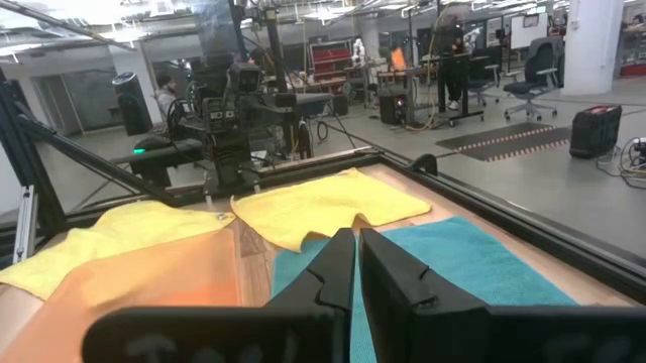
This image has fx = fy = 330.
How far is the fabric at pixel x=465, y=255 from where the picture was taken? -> 404 mm.
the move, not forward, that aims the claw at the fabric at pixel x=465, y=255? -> 164 mm right; 171 mm down.
